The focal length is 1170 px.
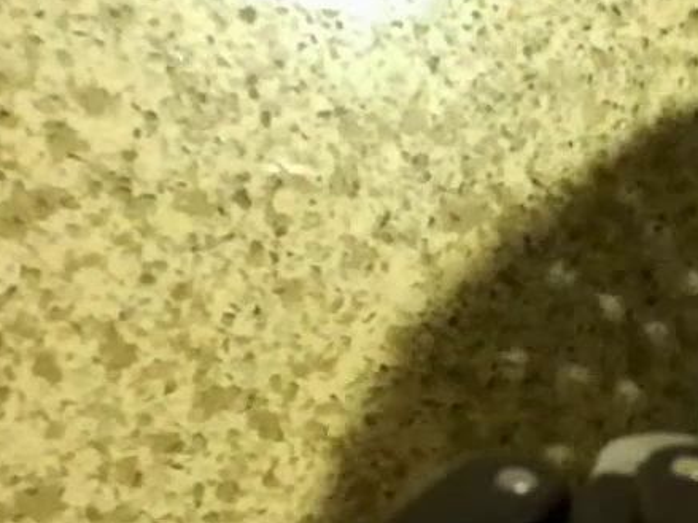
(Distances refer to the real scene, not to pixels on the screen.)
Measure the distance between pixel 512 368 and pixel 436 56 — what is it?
79mm

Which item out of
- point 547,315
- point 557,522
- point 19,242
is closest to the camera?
point 557,522

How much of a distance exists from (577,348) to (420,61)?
8.2 centimetres

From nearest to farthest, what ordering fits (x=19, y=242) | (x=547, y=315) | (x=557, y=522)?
(x=557, y=522) < (x=19, y=242) < (x=547, y=315)

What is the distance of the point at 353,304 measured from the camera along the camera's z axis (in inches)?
11.12

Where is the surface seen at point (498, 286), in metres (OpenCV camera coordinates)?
(0.037, 0.006, 0.288)

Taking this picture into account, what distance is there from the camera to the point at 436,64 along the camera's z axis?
284mm

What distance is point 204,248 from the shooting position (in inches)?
10.88

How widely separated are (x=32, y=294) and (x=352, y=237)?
0.07m

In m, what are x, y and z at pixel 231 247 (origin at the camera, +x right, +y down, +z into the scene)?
(-0.026, -0.003, 0.277)

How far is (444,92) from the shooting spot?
0.933 feet

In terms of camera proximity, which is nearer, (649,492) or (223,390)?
(649,492)

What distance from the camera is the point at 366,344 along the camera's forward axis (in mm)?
283

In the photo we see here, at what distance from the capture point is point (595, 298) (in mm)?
292

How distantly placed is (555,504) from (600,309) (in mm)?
184

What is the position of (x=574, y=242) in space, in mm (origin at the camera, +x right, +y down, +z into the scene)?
(57, -5, 291)

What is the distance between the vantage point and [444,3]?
28.4cm

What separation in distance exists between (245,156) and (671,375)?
0.398 ft

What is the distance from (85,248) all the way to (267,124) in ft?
0.16

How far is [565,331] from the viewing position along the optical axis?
0.29 metres

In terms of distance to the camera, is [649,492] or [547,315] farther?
[547,315]

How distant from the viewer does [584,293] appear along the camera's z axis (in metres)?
0.29

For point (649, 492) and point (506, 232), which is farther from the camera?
point (506, 232)
